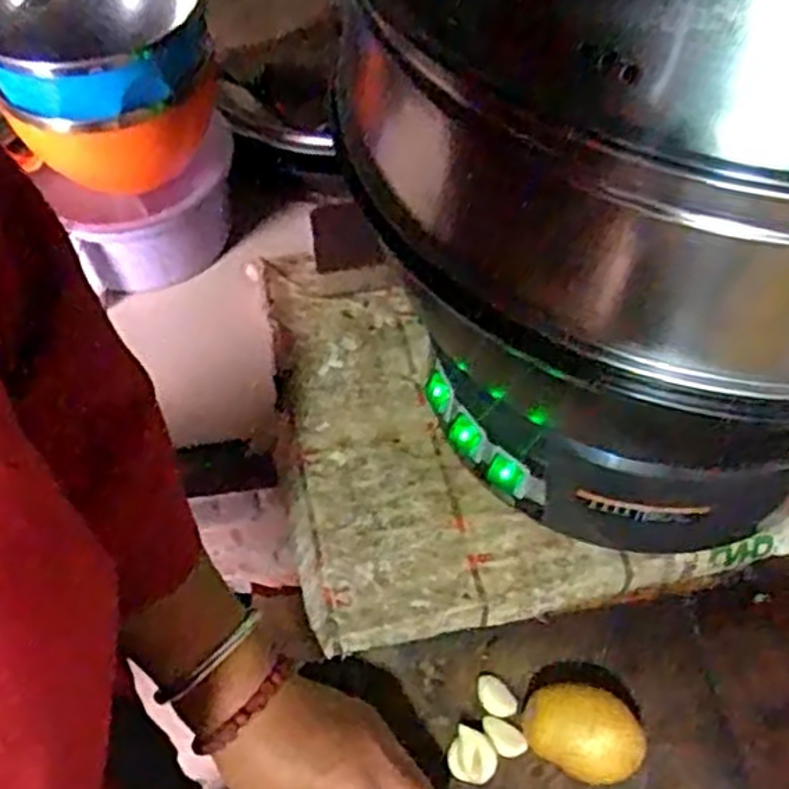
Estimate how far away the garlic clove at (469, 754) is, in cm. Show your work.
Edge pixels: (481, 730), (460, 782)
Real span ≈ 3.1 cm
Span in the image = √((481 - 460)² + (782 - 730)²) = 56 px
Focal length ≈ 840 px
Distance = focal length × real span / span in the image = 840 × 3.1 / 56 = 46.5 cm
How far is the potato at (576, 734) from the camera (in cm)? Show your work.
Edge pixels: (523, 734), (645, 734)
Real span ≈ 6.7 cm
Span in the image = 645 - 523 = 122 px
Distance = focal length × real span / span in the image = 840 × 6.7 / 122 = 46.1 cm
